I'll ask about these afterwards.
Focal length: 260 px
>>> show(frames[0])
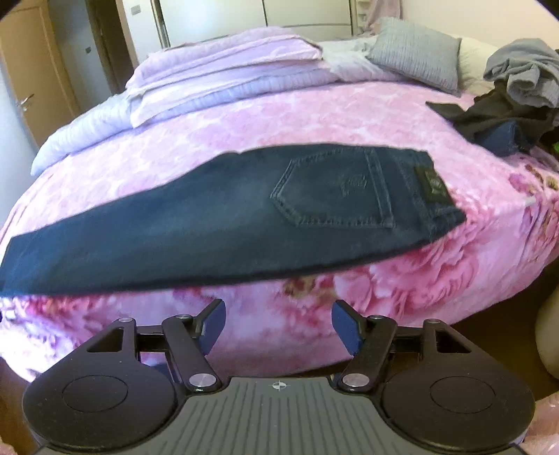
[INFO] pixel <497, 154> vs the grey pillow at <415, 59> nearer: Pixel <497, 154>.
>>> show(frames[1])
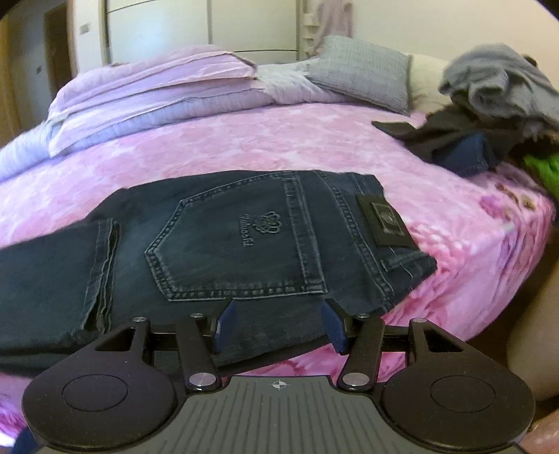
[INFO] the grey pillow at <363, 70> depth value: 31.4in.
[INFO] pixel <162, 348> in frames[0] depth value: 3.2in.
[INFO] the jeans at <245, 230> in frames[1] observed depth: 9.7in.
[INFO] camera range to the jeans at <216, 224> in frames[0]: 14.1in.
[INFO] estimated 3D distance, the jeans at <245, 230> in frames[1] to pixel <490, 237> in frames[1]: 13.3in.
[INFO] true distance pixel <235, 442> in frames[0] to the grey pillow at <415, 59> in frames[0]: 47.0in.
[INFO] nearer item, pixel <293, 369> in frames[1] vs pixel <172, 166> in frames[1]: Pixel <293, 369> in frames[1].
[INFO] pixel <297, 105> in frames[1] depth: 32.8in.
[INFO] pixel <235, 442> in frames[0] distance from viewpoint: 1.5in.
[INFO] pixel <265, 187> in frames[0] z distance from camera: 15.6in.
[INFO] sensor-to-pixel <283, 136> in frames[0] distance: 23.2in.
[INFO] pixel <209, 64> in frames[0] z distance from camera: 29.5in.
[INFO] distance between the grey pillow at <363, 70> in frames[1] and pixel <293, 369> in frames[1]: 39.8in.
